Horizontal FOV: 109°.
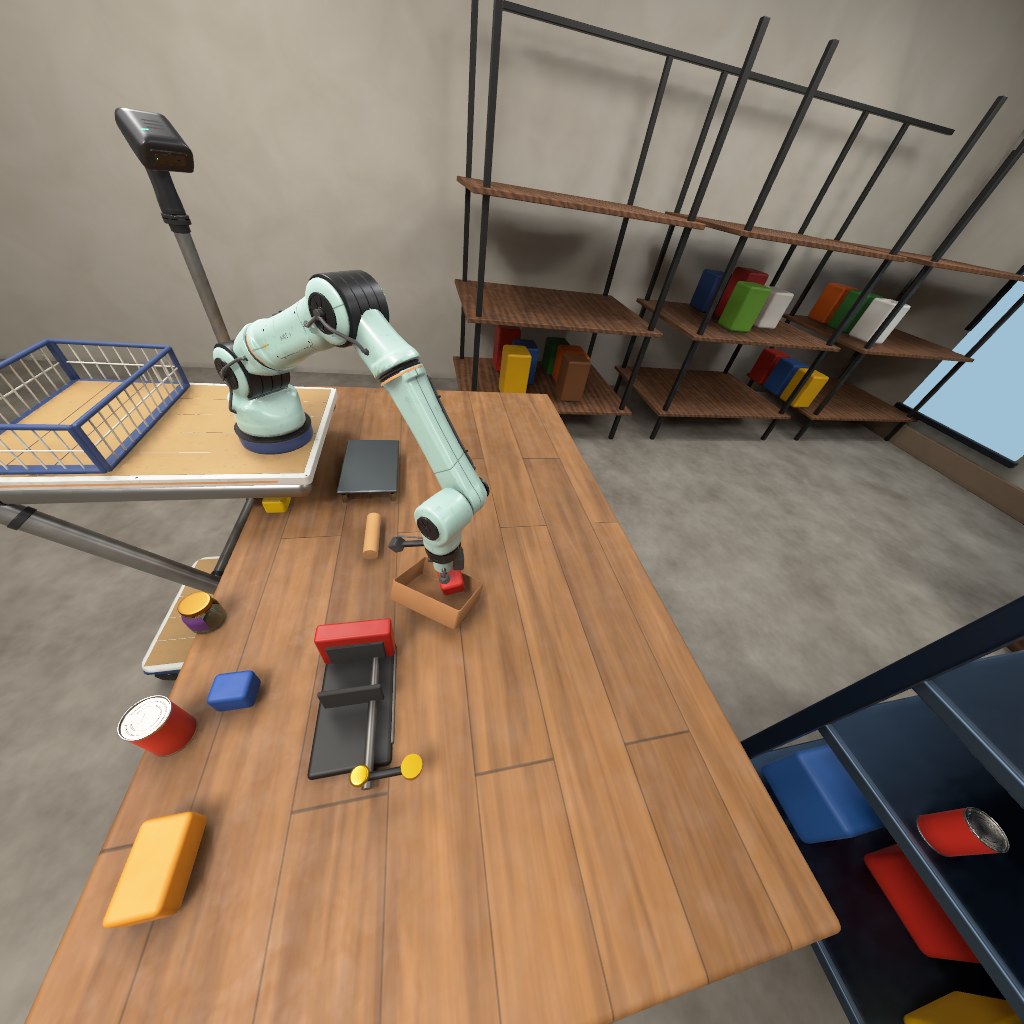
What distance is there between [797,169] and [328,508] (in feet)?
14.30

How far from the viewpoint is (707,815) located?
618 mm

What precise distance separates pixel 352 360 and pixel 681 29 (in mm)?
3169

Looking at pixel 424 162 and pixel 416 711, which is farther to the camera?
pixel 424 162

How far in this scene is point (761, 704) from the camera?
161.7 cm

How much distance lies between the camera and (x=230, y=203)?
244.7 cm

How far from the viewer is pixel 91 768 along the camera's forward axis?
1174 millimetres

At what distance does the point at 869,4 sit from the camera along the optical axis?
7.792ft

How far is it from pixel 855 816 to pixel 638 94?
13.052 ft

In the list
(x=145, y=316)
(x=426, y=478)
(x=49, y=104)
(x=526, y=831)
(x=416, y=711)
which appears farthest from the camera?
(x=145, y=316)

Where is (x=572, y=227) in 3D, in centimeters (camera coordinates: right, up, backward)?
(48.2, 226.8, -290.5)

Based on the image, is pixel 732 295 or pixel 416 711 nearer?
pixel 416 711

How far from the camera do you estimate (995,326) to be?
10.114 feet

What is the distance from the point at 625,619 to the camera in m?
0.88

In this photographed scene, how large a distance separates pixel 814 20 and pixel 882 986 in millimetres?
4814

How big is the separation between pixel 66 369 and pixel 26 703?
47.01 inches

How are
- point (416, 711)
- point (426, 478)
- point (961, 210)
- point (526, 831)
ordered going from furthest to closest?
1. point (961, 210)
2. point (426, 478)
3. point (416, 711)
4. point (526, 831)

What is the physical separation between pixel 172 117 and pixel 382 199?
1177mm

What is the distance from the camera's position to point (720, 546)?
232.8cm

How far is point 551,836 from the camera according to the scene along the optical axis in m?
0.57

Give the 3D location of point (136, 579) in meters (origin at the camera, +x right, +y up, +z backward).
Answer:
(-1.704, -0.306, -1.654)

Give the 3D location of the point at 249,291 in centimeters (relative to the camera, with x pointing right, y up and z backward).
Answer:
(-201.3, 169.1, -279.4)

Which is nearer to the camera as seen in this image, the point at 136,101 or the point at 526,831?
the point at 526,831
